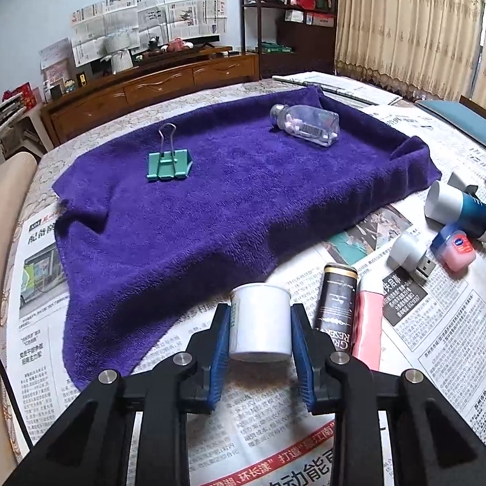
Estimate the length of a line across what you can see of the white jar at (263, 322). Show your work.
Real size ≈ 2.6 cm
Endpoints: (230, 322), (290, 322)
Size in the image = 290 − 230 = 60 px
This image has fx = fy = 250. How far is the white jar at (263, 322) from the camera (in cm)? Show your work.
Depth = focal length × real size / size in the image = 250 × 2.6 / 60 = 10.8 cm
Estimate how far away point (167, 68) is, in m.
1.494
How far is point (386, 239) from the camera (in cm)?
17.8
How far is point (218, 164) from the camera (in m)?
0.236
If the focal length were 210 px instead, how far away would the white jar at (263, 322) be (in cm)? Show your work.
Depth = focal length × real size / size in the image = 210 × 2.6 / 60 = 9.1 cm
